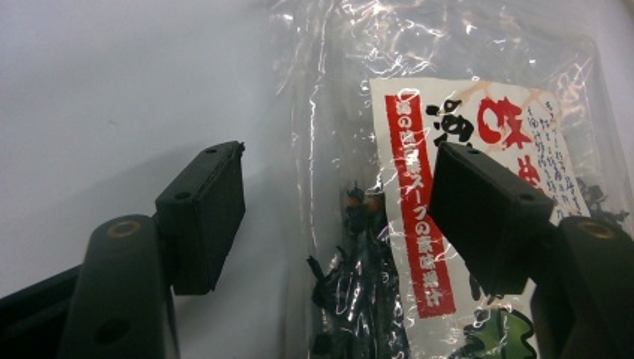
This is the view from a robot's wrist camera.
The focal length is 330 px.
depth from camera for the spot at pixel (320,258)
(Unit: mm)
I'd estimate 119 mm.

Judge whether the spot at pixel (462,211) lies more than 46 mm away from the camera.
yes

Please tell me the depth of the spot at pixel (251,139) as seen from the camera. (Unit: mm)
122 mm, roughly.

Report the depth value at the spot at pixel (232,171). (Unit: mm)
Approximately 93 mm.

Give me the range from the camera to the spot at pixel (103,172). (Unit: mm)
I'd say 105 mm.

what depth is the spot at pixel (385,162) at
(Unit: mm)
I'd say 116 mm.

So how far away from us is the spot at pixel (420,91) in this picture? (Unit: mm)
Somewhere near 126 mm.

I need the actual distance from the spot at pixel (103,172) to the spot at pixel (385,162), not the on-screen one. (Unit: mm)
Close to 94 mm.

